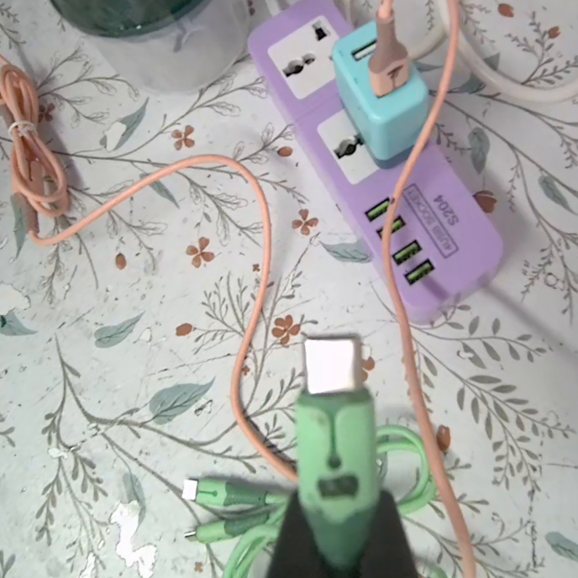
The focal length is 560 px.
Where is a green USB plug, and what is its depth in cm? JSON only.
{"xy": [332, 437], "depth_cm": 7.6}
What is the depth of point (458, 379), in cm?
25.0
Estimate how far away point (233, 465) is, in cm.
25.0
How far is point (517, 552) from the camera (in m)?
0.226
